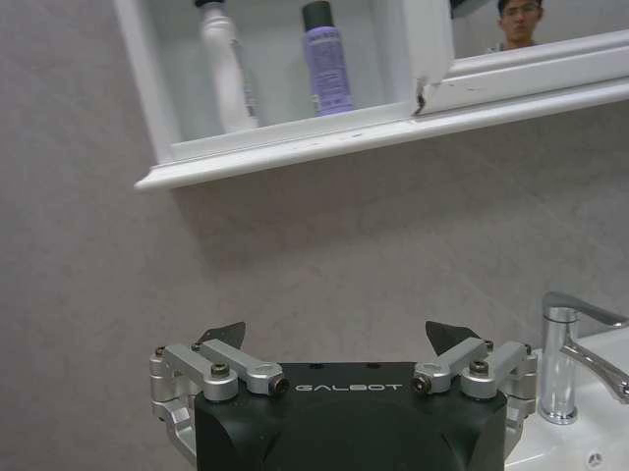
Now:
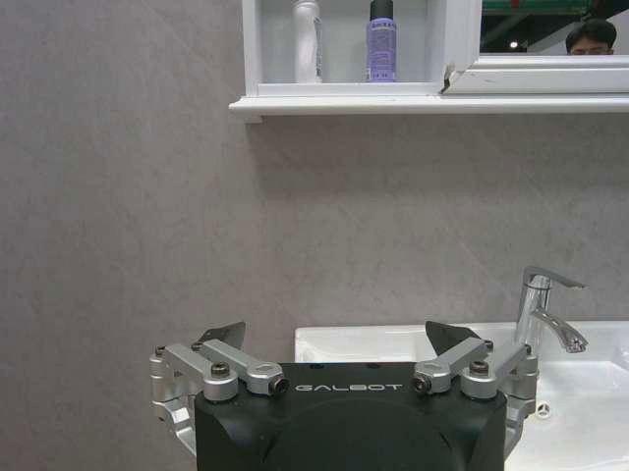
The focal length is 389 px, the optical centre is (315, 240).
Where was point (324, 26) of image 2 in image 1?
[247, 46]
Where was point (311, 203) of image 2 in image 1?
[274, 268]
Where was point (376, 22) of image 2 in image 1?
[314, 33]
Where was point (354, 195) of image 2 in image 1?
[325, 248]
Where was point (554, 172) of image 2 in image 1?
[551, 174]
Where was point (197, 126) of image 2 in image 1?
[107, 201]
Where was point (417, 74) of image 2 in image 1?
[375, 89]
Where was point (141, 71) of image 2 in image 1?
[12, 143]
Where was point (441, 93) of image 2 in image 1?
[416, 115]
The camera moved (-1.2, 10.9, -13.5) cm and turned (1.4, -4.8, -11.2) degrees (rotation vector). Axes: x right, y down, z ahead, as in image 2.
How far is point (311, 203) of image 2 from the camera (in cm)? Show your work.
Same point in image 1: (274, 268)
Lens distortion: small
Corrected for the turn = (274, 268) rotated by (-1.4, 4.8, 11.2) degrees = (301, 272)
Disparity in y = 272 − 203 = 69 px
Pixels from centre = 272 − 240 = 32 px
Depth = (focal length × move down − pixels from centre × move ahead) ÷ disparity = (389 × 10.9 − 32 × (-13.5)) ÷ 69 = (4240.1 − (-432)) ÷ 69 = 4672.1 ÷ 69 = 67.7 cm
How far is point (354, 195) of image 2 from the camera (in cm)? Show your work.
Same point in image 1: (325, 248)
Lens distortion: small
Corrected for the turn = (325, 248) rotated by (-1.4, 4.8, 11.2) degrees = (355, 263)
Disparity in y = 263 − 195 = 68 px
Pixels from centre = 263 − 240 = 23 px
Depth = (focal length × move down − pixels from centre × move ahead) ÷ disparity = (389 × 10.9 − 23 × (-13.5)) ÷ 68 = (4240.1 − (-310.5)) ÷ 68 = 4550.6 ÷ 68 = 66.9 cm
